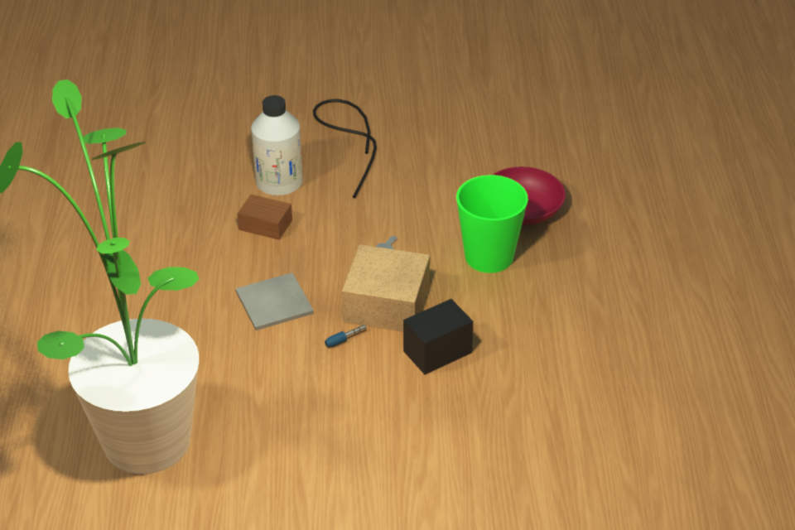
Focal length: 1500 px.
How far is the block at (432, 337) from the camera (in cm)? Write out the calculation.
Physical size: about 9.0 cm
Opposite edges: (404, 351), (472, 320)
Apparent size = sqrt((472 - 404)^2 + (351 - 320)^2) = 75 px
Depth = focal length * physical size / apparent size = 1500 * 9.0 / 75 = 180.0 cm
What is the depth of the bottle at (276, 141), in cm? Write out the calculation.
Physical size: about 13.8 cm
Opposite edges: (273, 95), (280, 195)
Apparent size = sqrt((280 - 273)^2 + (195 - 95)^2) = 100 px
Depth = focal length * physical size / apparent size = 1500 * 13.8 / 100 = 207.0 cm
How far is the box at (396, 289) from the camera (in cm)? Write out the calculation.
Physical size: about 10.1 cm
Opposite edges: (345, 282), (427, 294)
Apparent size = sqrt((427 - 345)^2 + (294 - 282)^2) = 83 px
Depth = focal length * physical size / apparent size = 1500 * 10.1 / 83 = 182.5 cm
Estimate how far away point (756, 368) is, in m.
1.759
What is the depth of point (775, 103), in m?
2.154
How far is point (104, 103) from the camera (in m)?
2.159
